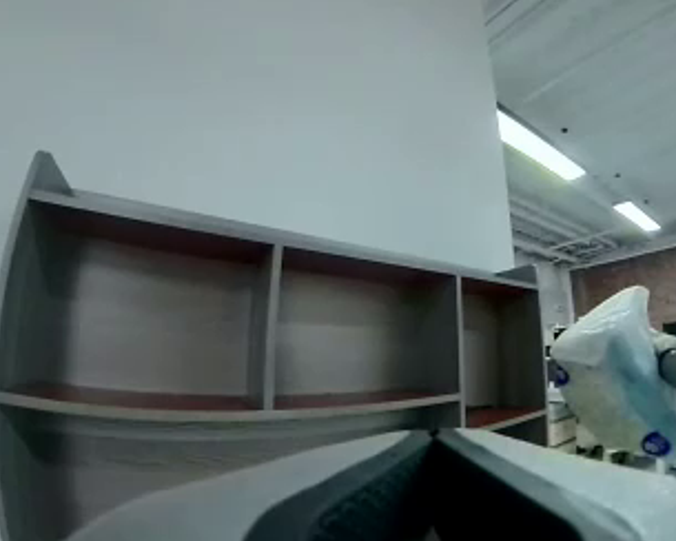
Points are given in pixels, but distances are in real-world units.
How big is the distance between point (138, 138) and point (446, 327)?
0.599 metres

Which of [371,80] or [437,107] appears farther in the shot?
[437,107]

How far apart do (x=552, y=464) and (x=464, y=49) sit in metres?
1.238

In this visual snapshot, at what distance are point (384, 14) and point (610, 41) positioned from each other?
5.464 feet

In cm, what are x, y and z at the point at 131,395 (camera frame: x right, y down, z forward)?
(-26.9, 15.4, 40.6)

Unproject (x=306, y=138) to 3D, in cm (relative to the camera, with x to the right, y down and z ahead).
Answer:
(-6.6, -25.3, 63.9)

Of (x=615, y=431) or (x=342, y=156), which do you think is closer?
(x=615, y=431)

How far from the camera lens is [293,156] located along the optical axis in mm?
620

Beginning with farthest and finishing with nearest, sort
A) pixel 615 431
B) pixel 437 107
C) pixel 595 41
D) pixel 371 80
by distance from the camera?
pixel 595 41 > pixel 437 107 > pixel 371 80 > pixel 615 431

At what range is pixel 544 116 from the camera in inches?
81.98

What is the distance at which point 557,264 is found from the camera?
446.8 centimetres

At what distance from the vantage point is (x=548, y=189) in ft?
10.073

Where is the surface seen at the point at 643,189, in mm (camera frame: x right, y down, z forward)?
(3345, -966, 2671)

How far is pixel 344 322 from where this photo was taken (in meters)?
0.593

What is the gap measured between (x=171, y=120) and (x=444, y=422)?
2.250 feet

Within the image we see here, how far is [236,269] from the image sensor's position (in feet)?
1.763

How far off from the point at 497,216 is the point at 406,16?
0.667 m

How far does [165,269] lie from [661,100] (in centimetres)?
306.9

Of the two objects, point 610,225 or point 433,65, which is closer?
point 433,65

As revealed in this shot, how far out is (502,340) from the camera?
71.6 cm

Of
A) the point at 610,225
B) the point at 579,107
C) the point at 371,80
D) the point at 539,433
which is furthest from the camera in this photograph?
the point at 610,225

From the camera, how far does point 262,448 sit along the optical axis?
49.1 cm

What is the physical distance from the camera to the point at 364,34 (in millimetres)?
762
